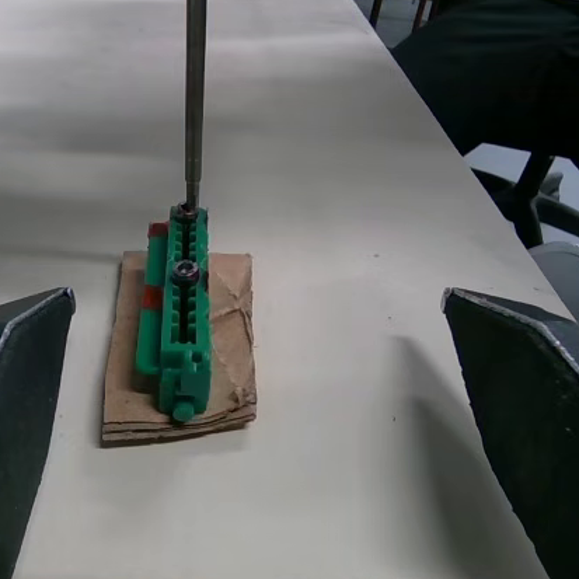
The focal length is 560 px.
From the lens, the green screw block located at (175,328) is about 9.5 cm away.
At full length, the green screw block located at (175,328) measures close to 4.1 cm.
